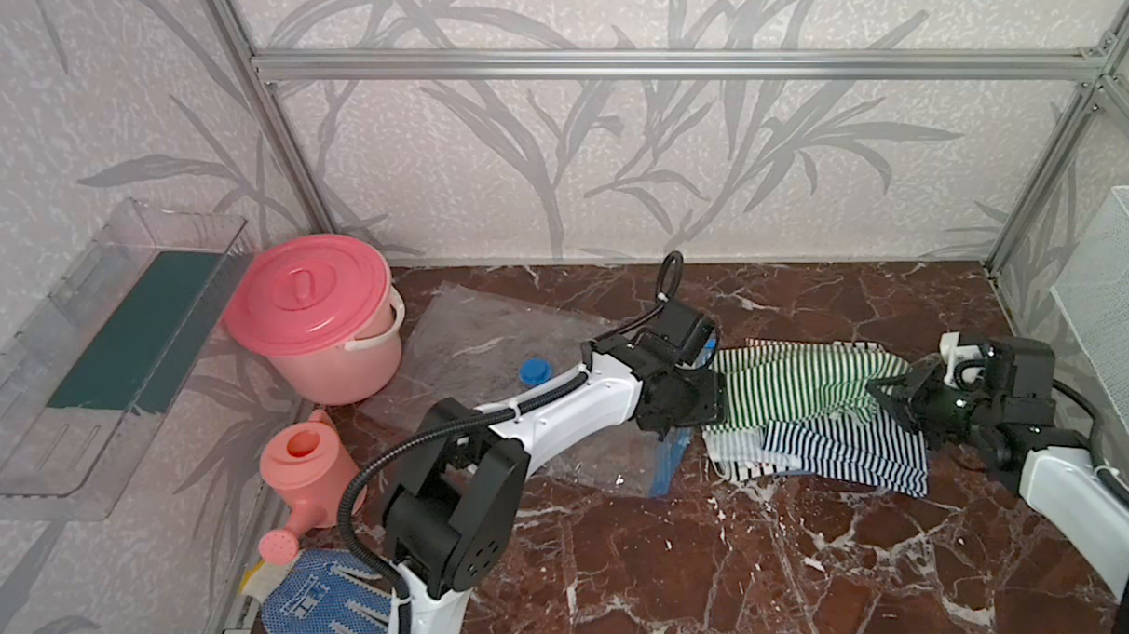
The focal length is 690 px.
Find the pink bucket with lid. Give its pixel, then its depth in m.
(326, 314), 0.913 m
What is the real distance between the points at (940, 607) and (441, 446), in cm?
67.0
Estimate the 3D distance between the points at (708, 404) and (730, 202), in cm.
46.5
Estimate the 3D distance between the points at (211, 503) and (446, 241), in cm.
55.3
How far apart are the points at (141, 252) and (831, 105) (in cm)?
93.2
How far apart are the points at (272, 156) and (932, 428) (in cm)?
100.9
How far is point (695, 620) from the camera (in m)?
0.846
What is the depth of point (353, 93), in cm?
101.2
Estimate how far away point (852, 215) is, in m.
1.208
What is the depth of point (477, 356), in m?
1.115
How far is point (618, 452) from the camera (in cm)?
96.6
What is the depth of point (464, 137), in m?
1.074
